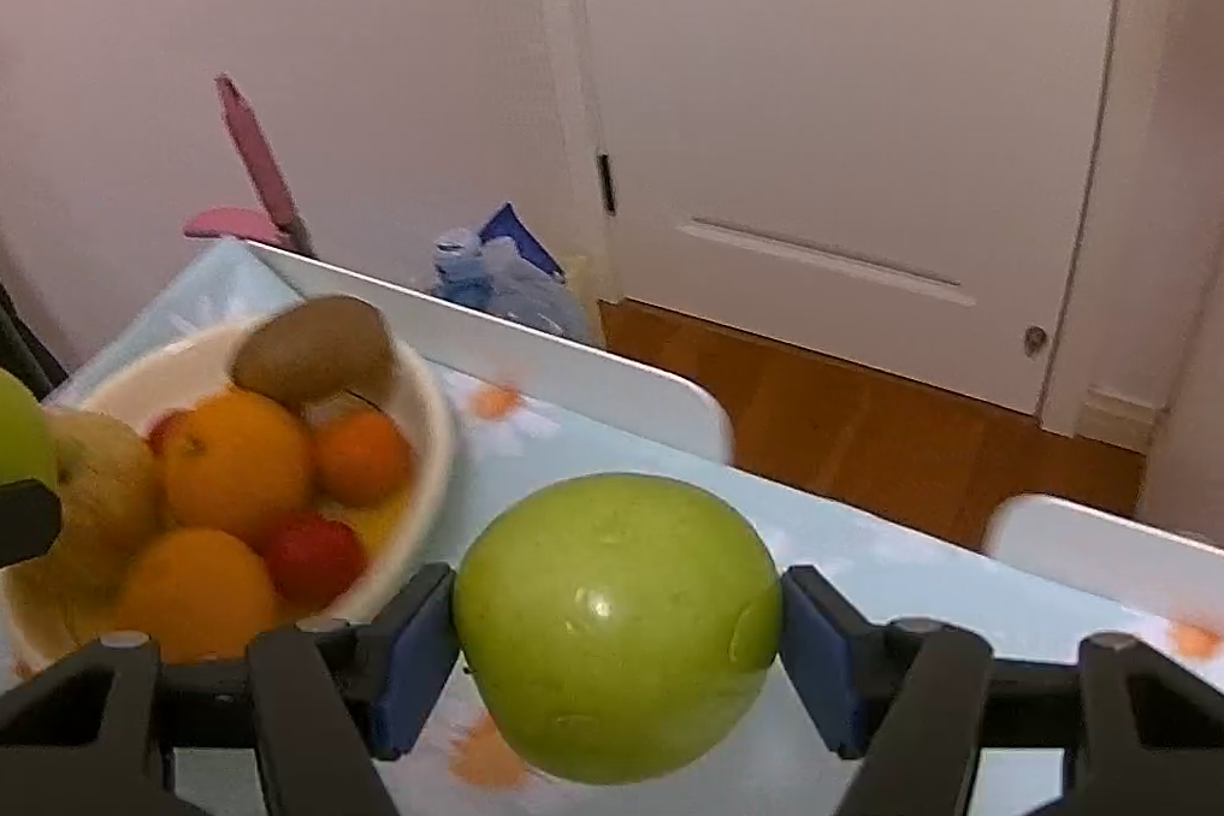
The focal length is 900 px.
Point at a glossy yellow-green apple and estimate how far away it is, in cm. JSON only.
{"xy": [618, 631], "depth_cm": 11.6}
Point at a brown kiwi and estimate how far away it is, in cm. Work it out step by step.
Position in the image: (320, 350)
Opposite edges: (303, 299), (318, 403)
Size in the image = √((318 − 303)² + (403 − 299)²) = 105 px
Actual size ≈ 4.1 cm
Distance = focal length × actual size / size in the image = 900 × 4.1 / 105 = 35.1 cm
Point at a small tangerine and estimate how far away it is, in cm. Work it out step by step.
Position in the image: (362, 456)
Opposite edges: (362, 407), (362, 509)
Size in the image = 509 − 407 = 102 px
Actual size ≈ 3.9 cm
Distance = focal length × actual size / size in the image = 900 × 3.9 / 102 = 34.4 cm
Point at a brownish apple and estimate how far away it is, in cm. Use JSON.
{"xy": [104, 480], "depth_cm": 28.8}
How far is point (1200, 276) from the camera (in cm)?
99.8
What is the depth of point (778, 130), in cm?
123.9
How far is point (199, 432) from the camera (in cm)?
30.2
